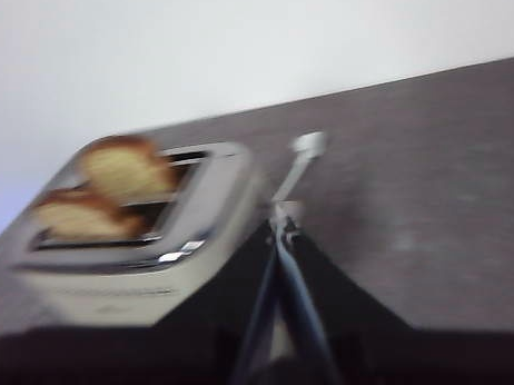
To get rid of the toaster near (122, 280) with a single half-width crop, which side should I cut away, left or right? left
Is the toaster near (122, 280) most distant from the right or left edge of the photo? right
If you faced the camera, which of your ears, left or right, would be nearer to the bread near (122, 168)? right
